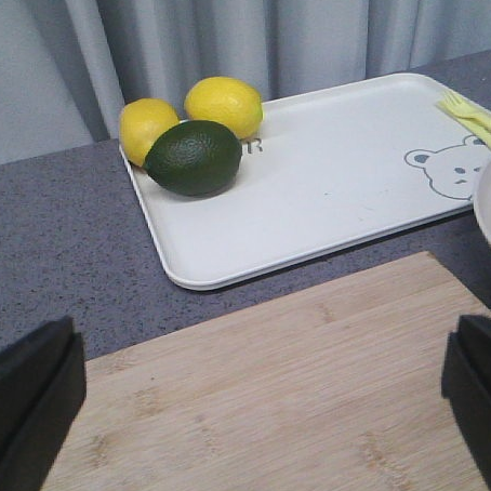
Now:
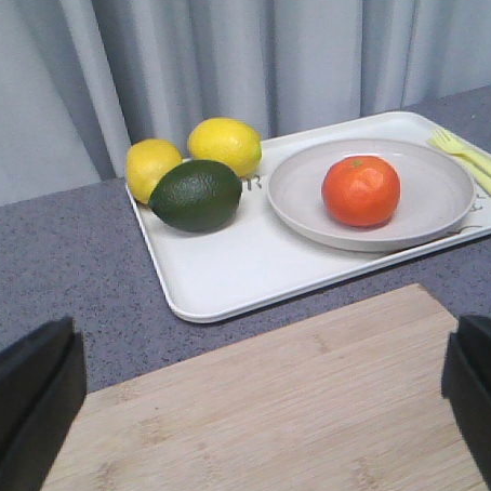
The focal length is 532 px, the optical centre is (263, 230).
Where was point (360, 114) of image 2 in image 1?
[366, 75]
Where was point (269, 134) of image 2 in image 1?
[271, 96]
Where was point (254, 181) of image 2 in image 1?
[255, 143]
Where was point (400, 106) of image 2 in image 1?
[407, 68]
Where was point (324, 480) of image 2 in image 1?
[329, 455]
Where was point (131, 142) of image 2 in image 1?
[125, 102]
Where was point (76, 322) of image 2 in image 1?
[68, 289]
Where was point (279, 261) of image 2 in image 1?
[281, 227]
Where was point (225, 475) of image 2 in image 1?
[225, 449]
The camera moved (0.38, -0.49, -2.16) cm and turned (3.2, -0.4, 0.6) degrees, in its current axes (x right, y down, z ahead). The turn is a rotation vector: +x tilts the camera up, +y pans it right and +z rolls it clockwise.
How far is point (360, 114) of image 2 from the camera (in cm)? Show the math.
Same point in image 1: (366, 75)
Lens distortion: small
With the camera's turn undone = (366, 75) rotated by (-3.2, 0.4, -0.6) degrees = (367, 105)
Disparity in y = 105 − 114 = -9 px, too small to triangulate
Estimated depth ≈ 74.5 cm
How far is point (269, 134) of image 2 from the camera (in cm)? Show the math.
Same point in image 1: (271, 96)
Lens distortion: small
With the camera's turn undone = (271, 96) rotated by (-3.2, 0.4, -0.6) degrees = (273, 127)
Disparity in y = 127 − 134 = -7 px, too small to triangulate
Estimated depth ≈ 69.6 cm
